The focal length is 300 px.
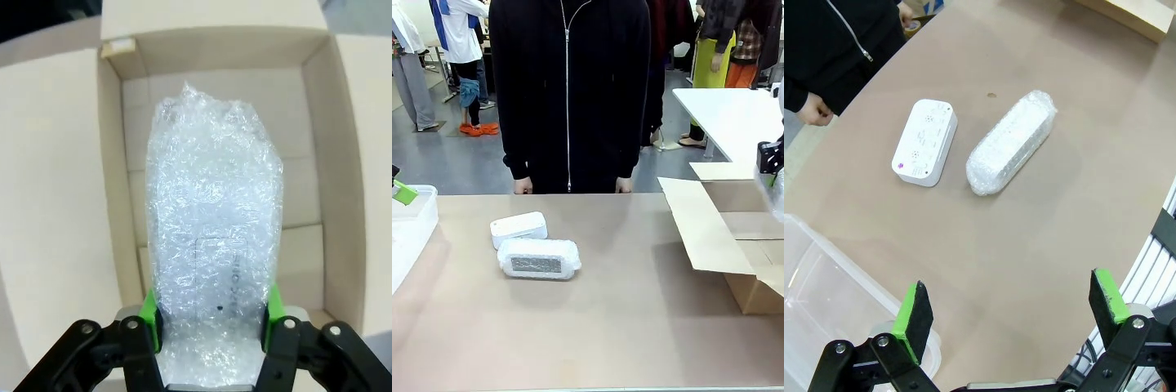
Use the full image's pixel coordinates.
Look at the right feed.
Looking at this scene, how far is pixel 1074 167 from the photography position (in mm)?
465

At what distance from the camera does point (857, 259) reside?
46.2 cm

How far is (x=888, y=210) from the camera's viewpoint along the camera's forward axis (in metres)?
0.478

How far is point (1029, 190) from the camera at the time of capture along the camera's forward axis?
46.3 cm

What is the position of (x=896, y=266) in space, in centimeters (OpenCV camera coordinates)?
(-13.5, 11.3, 45.3)

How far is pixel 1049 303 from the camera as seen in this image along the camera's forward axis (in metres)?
0.417

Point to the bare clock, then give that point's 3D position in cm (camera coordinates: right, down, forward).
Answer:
[925, 142], at (-8.6, -8.3, 45.0)

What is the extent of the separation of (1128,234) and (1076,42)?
1.281 feet

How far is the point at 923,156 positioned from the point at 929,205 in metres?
0.081

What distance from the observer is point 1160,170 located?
448mm

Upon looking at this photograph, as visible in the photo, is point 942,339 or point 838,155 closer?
point 942,339

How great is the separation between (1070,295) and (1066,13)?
1.893 feet

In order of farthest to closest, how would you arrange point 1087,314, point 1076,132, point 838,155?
point 838,155 > point 1076,132 > point 1087,314

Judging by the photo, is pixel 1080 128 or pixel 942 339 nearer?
pixel 942 339

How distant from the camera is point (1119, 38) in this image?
0.524 m

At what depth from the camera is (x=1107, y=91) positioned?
493 millimetres

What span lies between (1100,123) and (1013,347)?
1.313 feet

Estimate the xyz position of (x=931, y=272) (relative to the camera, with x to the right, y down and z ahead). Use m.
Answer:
(-0.076, 0.118, 0.446)
